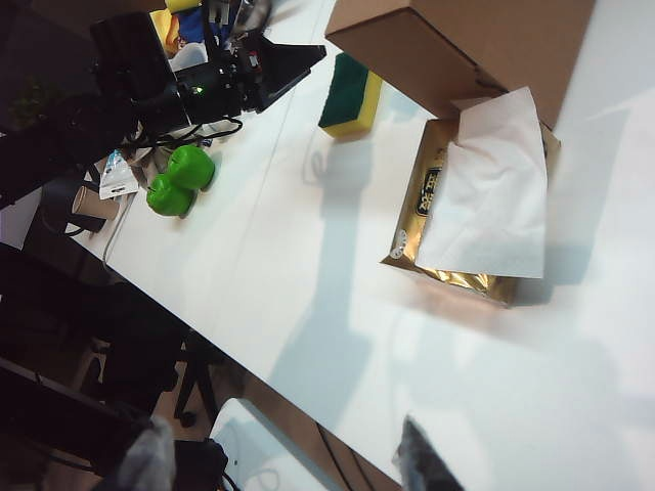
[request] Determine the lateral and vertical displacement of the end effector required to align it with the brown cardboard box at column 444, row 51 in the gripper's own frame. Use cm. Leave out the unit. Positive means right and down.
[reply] (+7.5, -3.0)
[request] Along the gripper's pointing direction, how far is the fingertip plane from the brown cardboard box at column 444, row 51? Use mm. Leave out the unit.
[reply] 262
